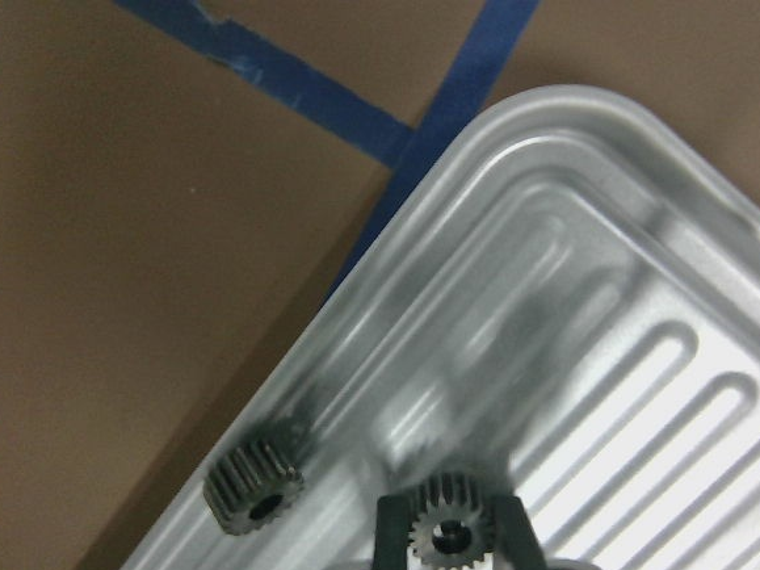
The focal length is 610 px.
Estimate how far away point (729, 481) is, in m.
0.153
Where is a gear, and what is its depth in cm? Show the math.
Pixel: (253, 482)
Opposite edges: (215, 516), (283, 457)
Span in pixels = sqrt((283 - 215)^2 + (516 - 457)^2) = 90 px
Actual span ≈ 2.1 cm
Distance from the camera = focal length * actual span / span in pixels = 610 * 2.1 / 90 = 14.2 cm
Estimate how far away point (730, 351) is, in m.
0.145
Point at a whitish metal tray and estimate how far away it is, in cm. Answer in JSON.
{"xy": [578, 318], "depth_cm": 14.4}
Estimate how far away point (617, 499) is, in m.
0.156
